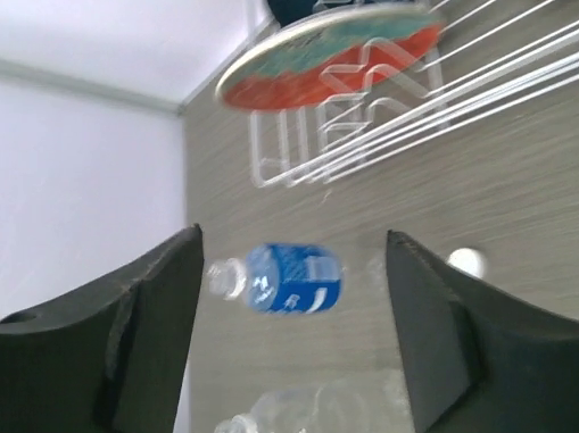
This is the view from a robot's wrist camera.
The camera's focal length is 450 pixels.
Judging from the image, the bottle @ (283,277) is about 11.8 centimeters long.
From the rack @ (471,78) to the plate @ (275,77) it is 19.1 centimeters.
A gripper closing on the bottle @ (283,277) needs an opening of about 5.7 centimeters.
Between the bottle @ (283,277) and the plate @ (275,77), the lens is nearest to the bottle.
